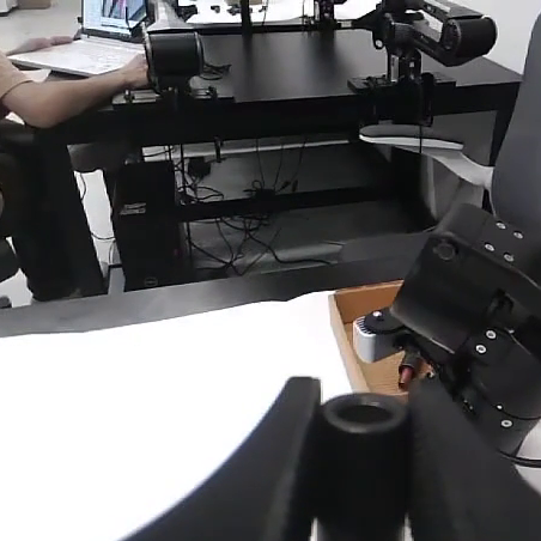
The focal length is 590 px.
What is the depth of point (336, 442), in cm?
9.9
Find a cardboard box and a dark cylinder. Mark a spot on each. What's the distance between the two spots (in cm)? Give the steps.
Cardboard box: at (350, 304), depth ≈ 60.8 cm
Dark cylinder: at (363, 454), depth ≈ 9.9 cm
Gap in the image plane ≈ 1.5 cm
Depth gap = 60.8 − 9.9 = 50.9 cm
Straight-line distance = √(gap in the image plane² + depth gap²) = √(1.5² + 50.9²) = 50.9 cm
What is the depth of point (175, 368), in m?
0.560
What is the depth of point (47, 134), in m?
1.257
